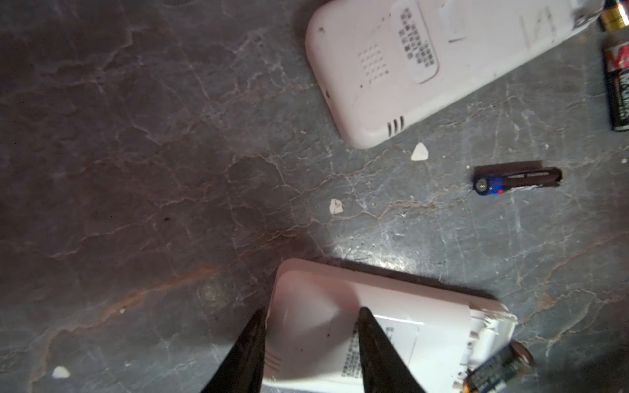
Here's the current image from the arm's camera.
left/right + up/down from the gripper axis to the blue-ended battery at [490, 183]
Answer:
right: 87 mm, then up: 45 mm
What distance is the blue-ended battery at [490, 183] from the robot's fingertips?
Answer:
104 mm
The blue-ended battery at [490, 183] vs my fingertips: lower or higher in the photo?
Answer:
higher
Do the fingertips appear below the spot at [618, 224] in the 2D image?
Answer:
yes
